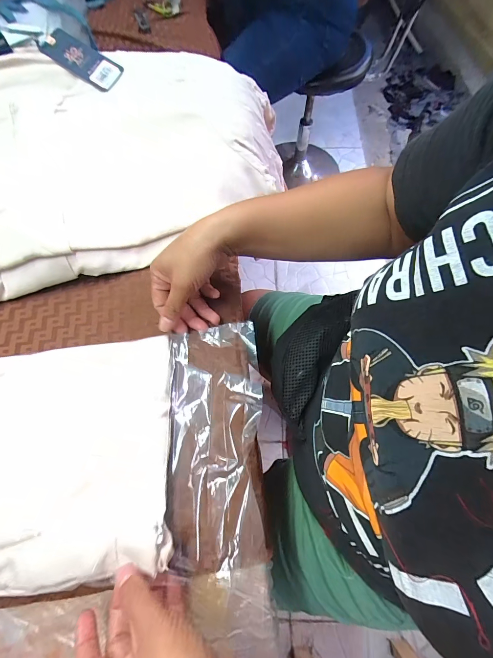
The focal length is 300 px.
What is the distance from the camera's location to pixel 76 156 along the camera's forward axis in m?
0.371

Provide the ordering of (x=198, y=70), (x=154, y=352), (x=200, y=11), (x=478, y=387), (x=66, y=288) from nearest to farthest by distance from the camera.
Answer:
(x=478, y=387) → (x=154, y=352) → (x=66, y=288) → (x=198, y=70) → (x=200, y=11)

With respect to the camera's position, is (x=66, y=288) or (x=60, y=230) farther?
(x=66, y=288)

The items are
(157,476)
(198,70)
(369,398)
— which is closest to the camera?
(369,398)

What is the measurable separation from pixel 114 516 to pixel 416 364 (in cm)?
26.1

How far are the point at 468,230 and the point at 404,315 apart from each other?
56 millimetres

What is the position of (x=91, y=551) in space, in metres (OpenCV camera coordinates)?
(-0.123, 0.177, 0.238)

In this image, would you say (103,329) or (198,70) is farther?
(198,70)

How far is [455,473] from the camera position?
15.2cm

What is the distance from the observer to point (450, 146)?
0.199 m

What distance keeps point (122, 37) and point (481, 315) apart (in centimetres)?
81.6

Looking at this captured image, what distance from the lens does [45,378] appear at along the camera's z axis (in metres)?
0.318

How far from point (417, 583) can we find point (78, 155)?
1.661 feet

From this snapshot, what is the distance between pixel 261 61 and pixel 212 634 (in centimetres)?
121.2

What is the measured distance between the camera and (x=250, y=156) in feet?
1.293

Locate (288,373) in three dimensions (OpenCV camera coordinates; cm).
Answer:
(5.0, 5.4, 36.1)

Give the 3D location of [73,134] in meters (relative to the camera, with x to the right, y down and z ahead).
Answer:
(-0.223, -0.251, 0.383)

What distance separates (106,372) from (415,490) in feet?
0.955

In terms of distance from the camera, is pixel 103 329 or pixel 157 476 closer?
pixel 157 476

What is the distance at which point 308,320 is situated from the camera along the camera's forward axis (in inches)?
14.97

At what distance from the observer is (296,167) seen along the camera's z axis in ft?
4.135

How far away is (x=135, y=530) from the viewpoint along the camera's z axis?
0.241 meters

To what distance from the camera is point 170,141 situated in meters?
0.380
